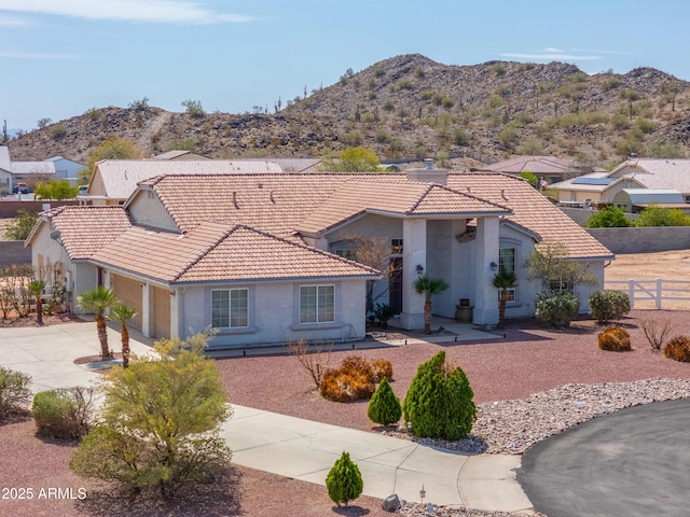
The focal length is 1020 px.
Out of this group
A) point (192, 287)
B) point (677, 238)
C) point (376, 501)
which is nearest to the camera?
point (376, 501)

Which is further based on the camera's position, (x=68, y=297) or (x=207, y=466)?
(x=68, y=297)

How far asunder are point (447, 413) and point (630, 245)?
37444 millimetres

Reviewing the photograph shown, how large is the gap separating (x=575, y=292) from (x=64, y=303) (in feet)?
56.5

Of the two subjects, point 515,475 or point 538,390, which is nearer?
point 515,475

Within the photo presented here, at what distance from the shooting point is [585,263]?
33.9 m

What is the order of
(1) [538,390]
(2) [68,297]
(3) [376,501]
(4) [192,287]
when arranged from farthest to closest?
1. (2) [68,297]
2. (4) [192,287]
3. (1) [538,390]
4. (3) [376,501]

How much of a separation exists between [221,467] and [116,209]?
22.4 meters

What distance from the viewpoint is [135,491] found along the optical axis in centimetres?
1499

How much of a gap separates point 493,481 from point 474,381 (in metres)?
7.50

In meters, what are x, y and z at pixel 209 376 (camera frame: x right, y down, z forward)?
(-2.09, 1.82, 15.70)

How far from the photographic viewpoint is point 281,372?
24.5 meters

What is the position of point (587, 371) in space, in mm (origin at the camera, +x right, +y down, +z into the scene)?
(5976, 2781, 25141)

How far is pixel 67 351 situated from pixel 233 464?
11801 mm

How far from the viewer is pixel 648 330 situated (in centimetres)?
2869

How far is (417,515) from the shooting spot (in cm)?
1445

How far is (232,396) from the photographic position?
862 inches

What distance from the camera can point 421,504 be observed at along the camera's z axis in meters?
14.9

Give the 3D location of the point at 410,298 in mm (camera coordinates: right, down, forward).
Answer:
(1993, 1235, 31109)

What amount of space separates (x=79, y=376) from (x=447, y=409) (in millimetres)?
9894

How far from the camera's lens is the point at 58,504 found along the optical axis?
14453 millimetres

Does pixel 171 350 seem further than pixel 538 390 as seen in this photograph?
No

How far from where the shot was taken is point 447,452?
17797 mm
